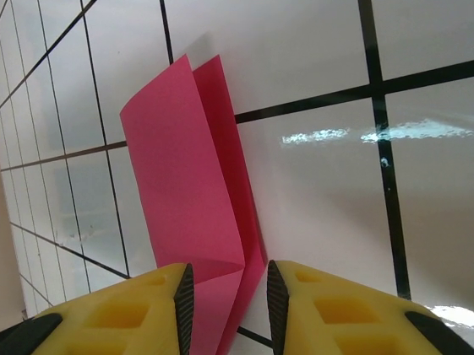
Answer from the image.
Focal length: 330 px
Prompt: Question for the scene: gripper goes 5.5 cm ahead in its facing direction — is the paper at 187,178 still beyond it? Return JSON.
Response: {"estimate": true}

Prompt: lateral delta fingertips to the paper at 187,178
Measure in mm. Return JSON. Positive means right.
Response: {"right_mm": -20}

